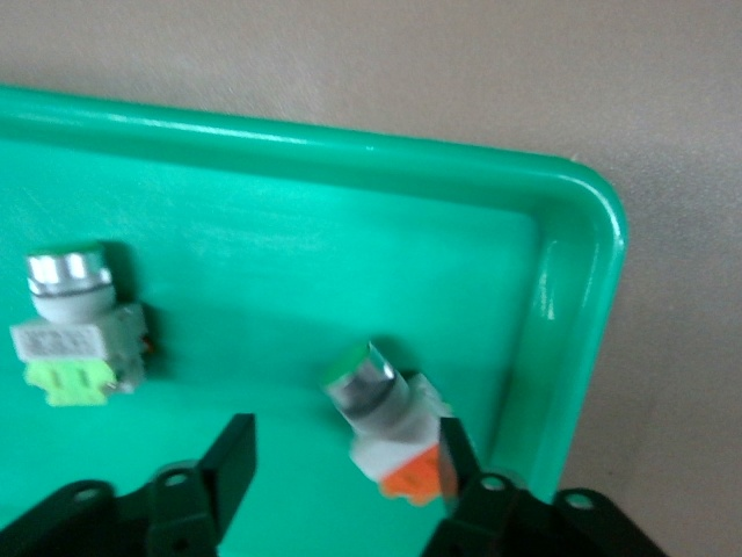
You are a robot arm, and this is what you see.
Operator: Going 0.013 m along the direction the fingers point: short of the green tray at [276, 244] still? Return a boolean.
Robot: True
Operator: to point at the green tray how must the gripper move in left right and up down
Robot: Left: 0.031 m; up: 0.076 m
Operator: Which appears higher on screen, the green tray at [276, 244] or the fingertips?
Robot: The green tray at [276, 244]
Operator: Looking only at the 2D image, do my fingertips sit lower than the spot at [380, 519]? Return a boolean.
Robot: False
